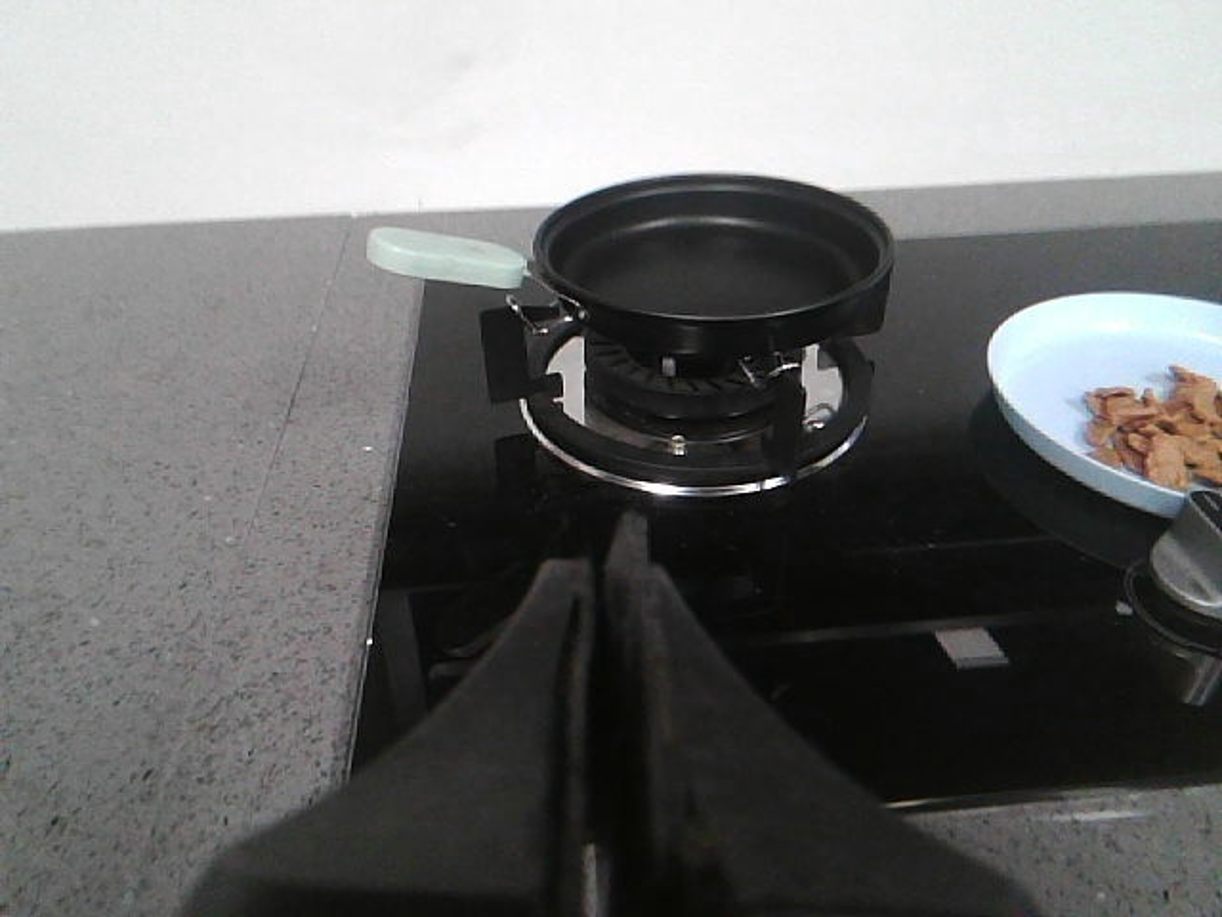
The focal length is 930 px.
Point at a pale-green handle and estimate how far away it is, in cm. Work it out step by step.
Position in the image: (430, 256)
Edges: (366, 246), (525, 271)
Size in pixels = √((525 - 366)² + (271 - 246)²) = 161 px
Real size ≈ 6.3 cm
Depth = focal length · real size / size in pixels = 930 · 6.3 / 161 = 36.4 cm
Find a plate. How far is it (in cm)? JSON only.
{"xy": [1072, 344], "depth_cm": 49.9}
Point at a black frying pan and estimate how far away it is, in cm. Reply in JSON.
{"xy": [711, 266], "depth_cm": 48.6}
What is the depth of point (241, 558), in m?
0.394
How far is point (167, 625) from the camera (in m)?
0.364
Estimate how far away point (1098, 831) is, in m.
0.286
